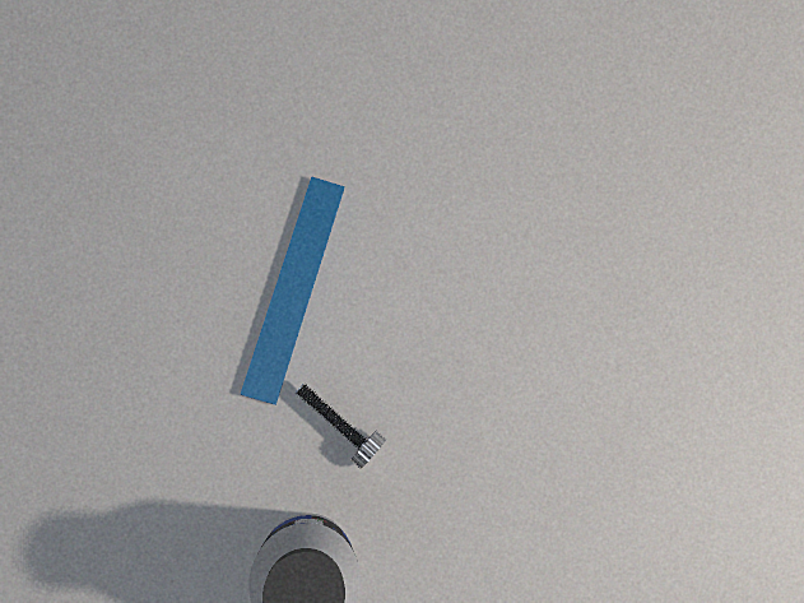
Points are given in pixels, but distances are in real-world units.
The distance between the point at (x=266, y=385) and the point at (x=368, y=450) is 60 millimetres.
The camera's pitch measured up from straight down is 12°.
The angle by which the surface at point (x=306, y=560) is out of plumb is 89°.
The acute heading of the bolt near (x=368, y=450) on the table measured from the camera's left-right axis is 41°.
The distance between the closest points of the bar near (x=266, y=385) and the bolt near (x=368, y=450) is 8 millimetres.
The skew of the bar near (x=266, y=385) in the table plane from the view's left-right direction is 74°.
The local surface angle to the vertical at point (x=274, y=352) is 90°.
